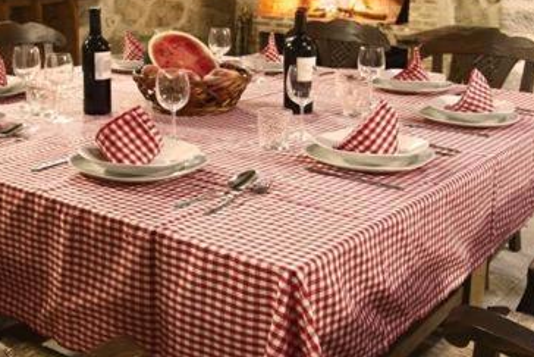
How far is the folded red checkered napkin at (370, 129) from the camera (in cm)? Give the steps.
Opposite edges: (337, 144), (398, 144)
Actual span ≈ 12.6 cm
Span in pixels = 398 - 337 = 61 px
Focal length ≈ 910 px
Distance from the camera = focal length * actual span / span in pixels = 910 * 12.6 / 61 = 188.0 cm
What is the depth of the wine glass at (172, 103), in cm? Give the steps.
Opposite edges: (175, 69), (169, 137)
Actual span ≈ 15.2 cm
Span in pixels = sqrt((175 - 169)^2 + (137 - 69)^2) = 68 px
Distance from the camera = focal length * actual span / span in pixels = 910 * 15.2 / 68 = 203.4 cm
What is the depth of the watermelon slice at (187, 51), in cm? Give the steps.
Opposite edges: (147, 51), (218, 64)
Actual span ≈ 19.2 cm
Span in pixels = sqrt((218 - 147)^2 + (64 - 51)^2) = 72 px
Distance from the camera = focal length * actual span / span in pixels = 910 * 19.2 / 72 = 242.7 cm
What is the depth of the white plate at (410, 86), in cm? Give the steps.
Opposite edges: (373, 85), (456, 86)
Actual span ≈ 24.4 cm
Span in pixels = sqrt((456 - 373)^2 + (86 - 85)^2) = 83 px
Distance from the camera = focal length * actual span / span in pixels = 910 * 24.4 / 83 = 267.5 cm
